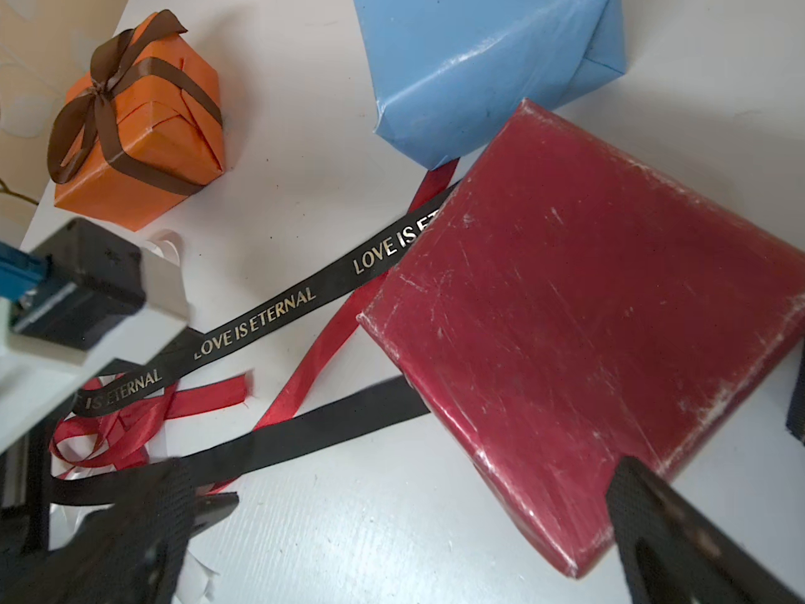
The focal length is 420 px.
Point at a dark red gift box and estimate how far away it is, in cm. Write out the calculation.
Location: (586, 312)
Opposite edges: (460, 442), (689, 190)
Span in pixels = sqrt((689 - 460)**2 + (442 - 190)**2) = 341 px
Physical span ~ 12.8 cm
Distance from the camera = focal length * physical span / span in pixels = 420 * 12.8 / 341 = 15.8 cm
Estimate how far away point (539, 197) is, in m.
0.18
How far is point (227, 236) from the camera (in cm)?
37.7
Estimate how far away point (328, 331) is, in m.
0.30
